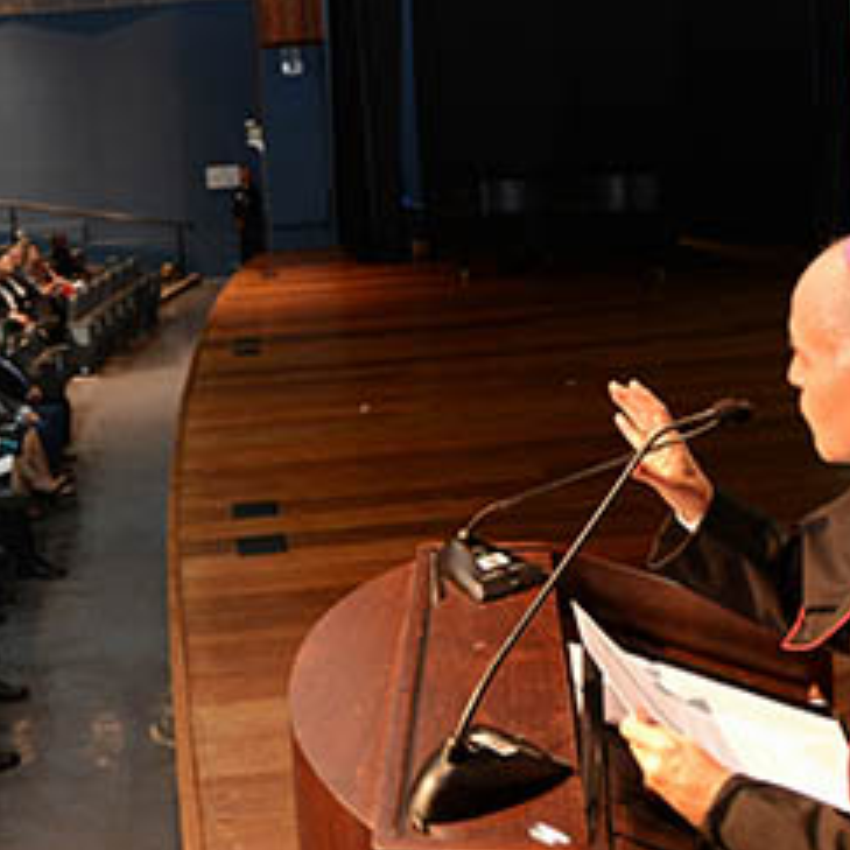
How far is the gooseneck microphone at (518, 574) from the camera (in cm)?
172.5
